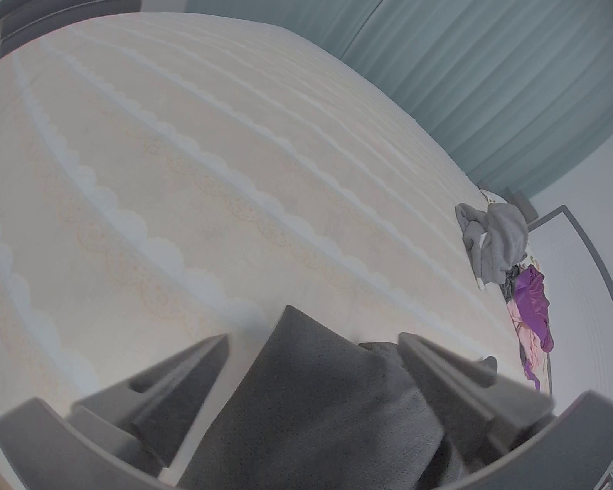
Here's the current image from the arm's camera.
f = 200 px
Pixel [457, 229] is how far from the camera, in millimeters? About 334 mm.
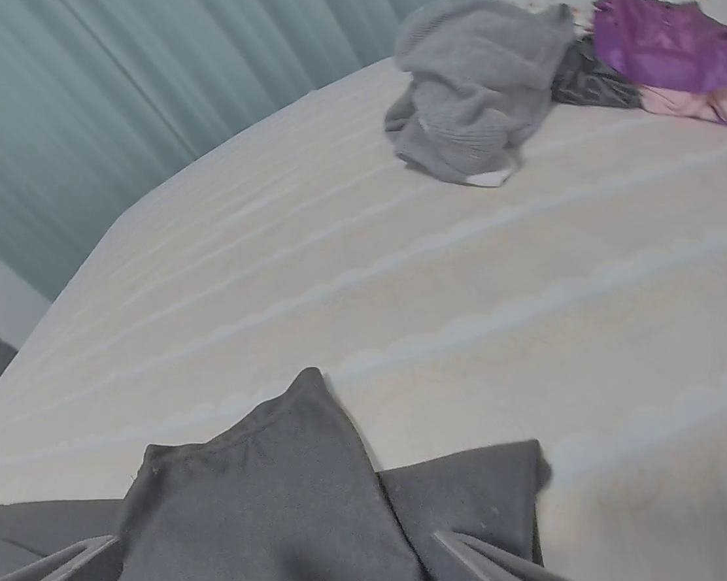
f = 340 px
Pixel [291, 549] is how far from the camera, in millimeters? About 105 mm.
